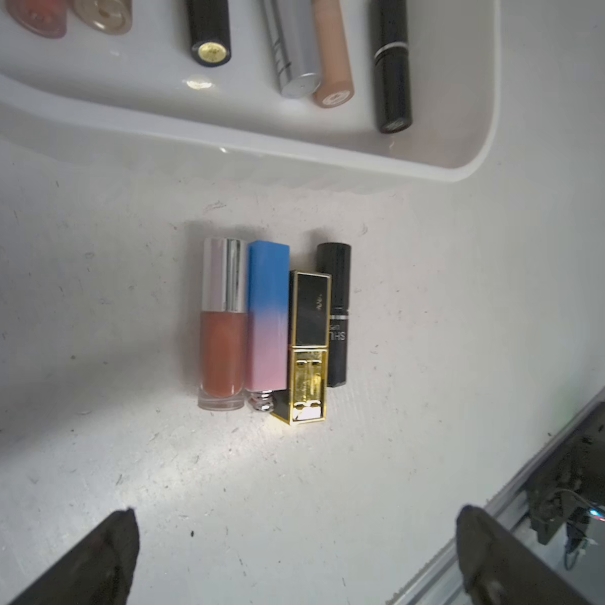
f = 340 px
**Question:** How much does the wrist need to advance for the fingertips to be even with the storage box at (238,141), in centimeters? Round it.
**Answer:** 7 cm.

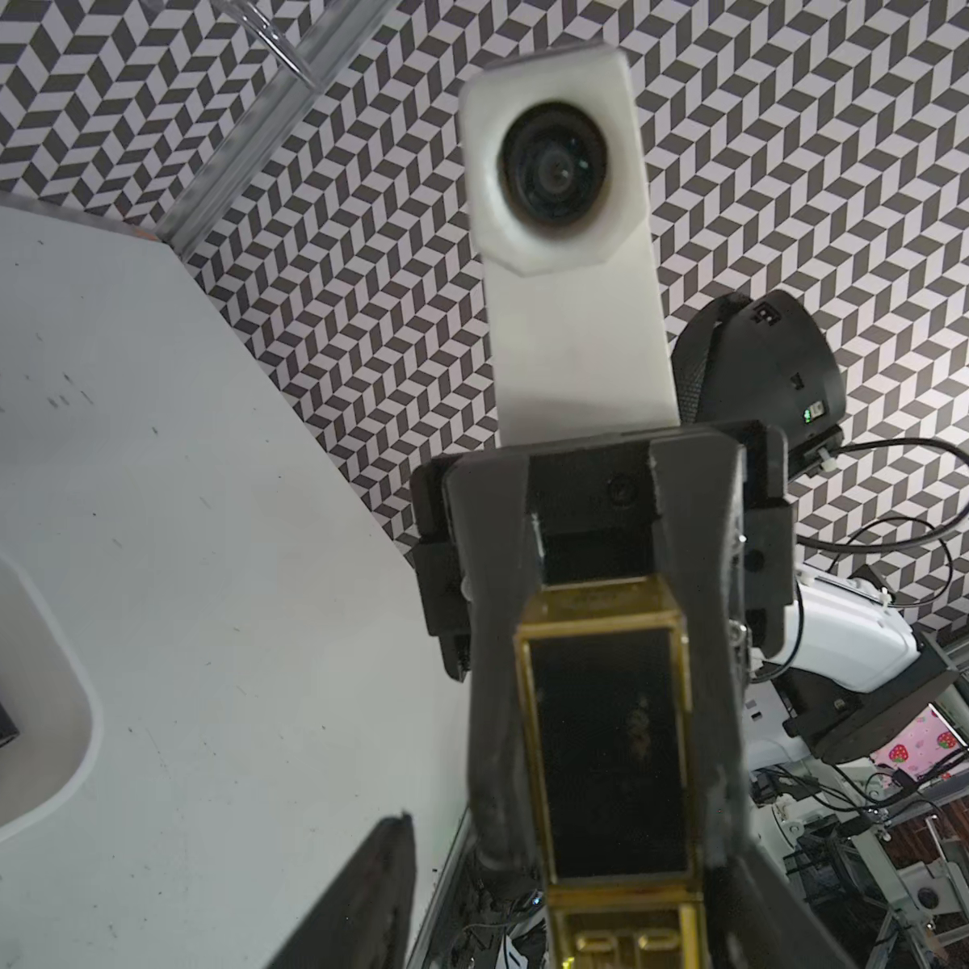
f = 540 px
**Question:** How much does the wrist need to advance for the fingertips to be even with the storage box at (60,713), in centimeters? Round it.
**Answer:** 16 cm.

